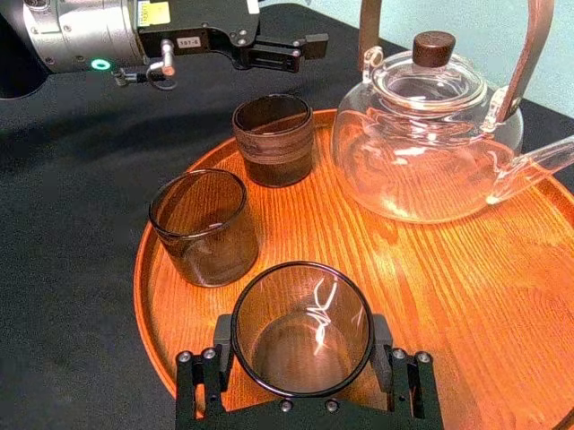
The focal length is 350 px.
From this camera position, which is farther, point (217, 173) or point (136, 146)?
point (136, 146)

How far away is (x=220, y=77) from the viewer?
52.0 cm

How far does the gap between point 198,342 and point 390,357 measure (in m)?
0.13

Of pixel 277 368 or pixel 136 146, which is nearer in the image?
pixel 277 368

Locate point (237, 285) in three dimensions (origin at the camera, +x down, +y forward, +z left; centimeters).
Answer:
(4.7, 25.6, 3.8)

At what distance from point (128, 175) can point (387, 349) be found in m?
0.32

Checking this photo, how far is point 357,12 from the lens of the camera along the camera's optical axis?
604mm

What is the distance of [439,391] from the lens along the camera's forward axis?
0.633 feet

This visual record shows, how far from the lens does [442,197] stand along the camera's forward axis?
0.25 metres

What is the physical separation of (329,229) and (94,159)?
289 millimetres

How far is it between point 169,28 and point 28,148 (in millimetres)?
283

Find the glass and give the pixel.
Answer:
[303,323]

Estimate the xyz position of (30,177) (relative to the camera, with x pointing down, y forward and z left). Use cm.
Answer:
(-4.7, 38.5, 28.5)

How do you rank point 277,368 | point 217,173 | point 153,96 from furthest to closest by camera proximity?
1. point 153,96
2. point 217,173
3. point 277,368

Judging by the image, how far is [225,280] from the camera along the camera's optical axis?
0.830 feet

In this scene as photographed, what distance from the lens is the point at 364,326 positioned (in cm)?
17.2

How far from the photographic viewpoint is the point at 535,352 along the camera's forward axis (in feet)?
0.66

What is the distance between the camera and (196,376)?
152mm
